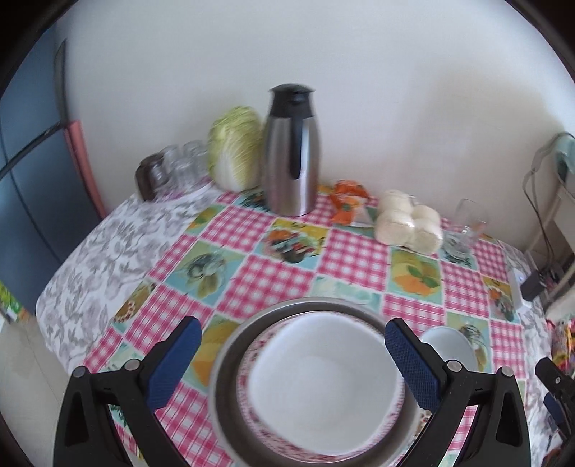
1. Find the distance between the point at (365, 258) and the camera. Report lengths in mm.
Roughly 392 millimeters from the viewpoint.
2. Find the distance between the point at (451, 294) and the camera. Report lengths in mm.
Roughly 331 millimeters from the viewpoint.
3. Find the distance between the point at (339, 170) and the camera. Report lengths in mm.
Roughly 564 millimeters from the viewpoint.
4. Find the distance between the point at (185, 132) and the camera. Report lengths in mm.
Roughly 610 millimeters from the viewpoint.
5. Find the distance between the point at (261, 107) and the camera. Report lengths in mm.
Roughly 499 millimeters from the viewpoint.
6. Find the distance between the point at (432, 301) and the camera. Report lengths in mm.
Roughly 325 millimeters from the viewpoint.
